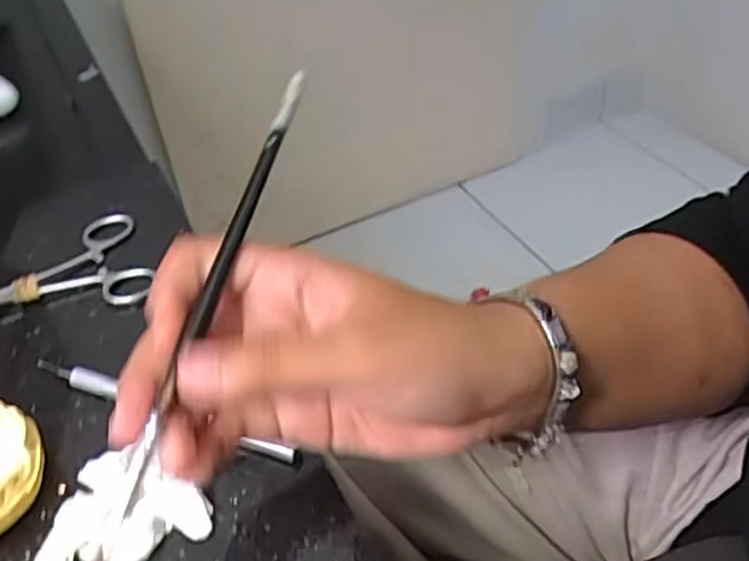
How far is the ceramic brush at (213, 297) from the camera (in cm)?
24.3
